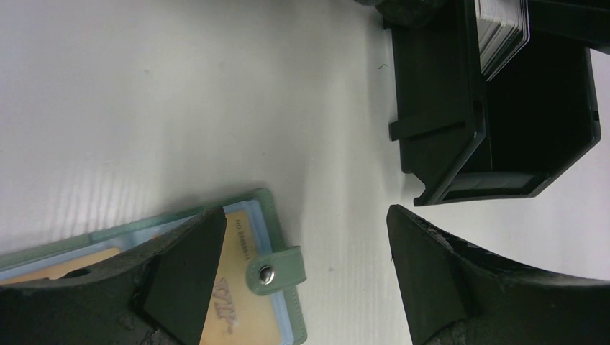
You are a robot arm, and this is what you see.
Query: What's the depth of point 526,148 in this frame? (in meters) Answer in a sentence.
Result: Looking through the camera, point 526,148 is about 0.246m away.
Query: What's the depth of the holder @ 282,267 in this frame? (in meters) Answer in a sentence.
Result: Looking through the camera, the holder @ 282,267 is about 0.178m away.
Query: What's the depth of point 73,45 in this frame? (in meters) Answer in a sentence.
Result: Looking through the camera, point 73,45 is about 0.169m away.
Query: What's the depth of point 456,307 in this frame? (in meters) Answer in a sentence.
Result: Looking through the camera, point 456,307 is about 0.080m away.
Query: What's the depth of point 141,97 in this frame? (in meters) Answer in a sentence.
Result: Looking through the camera, point 141,97 is about 0.179m away.
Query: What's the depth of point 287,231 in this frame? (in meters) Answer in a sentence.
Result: Looking through the camera, point 287,231 is about 0.205m away.
